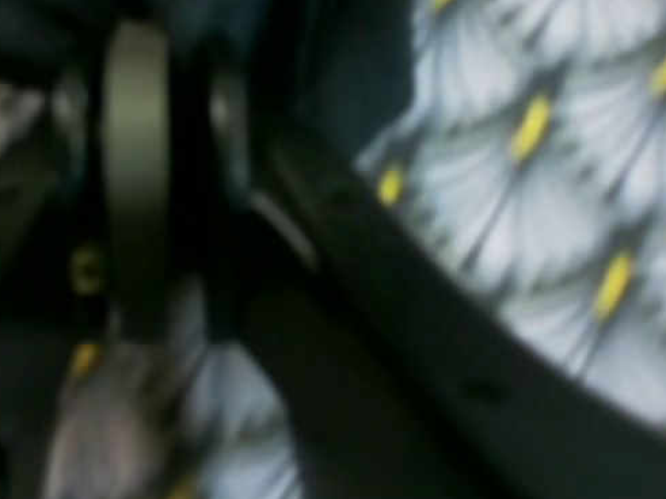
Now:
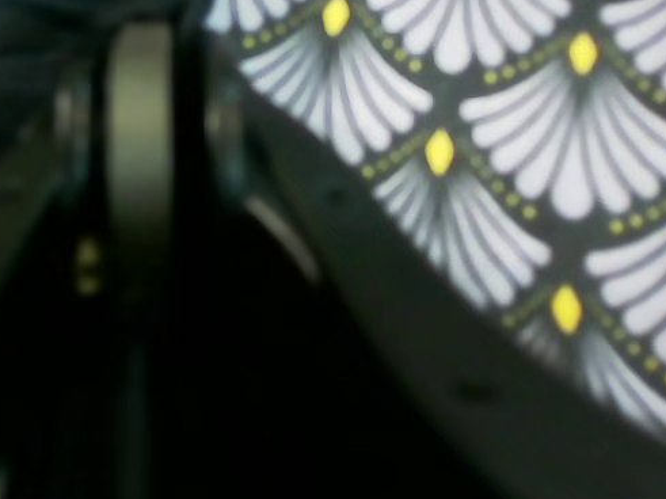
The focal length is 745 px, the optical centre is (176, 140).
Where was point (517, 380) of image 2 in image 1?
on the gripper
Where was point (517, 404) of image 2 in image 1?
on the gripper
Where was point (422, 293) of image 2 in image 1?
on the gripper
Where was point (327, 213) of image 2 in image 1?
on the gripper
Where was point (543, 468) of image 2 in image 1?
on the gripper
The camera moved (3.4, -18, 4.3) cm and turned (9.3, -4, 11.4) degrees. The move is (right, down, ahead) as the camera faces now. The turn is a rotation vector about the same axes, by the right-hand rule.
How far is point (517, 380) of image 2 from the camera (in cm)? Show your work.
In image 1: it moves with the camera, so can't triangulate
Depth ≈ 5.9 cm
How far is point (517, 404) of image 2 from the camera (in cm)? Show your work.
In image 1: it moves with the camera, so can't triangulate
Depth ≈ 5.7 cm
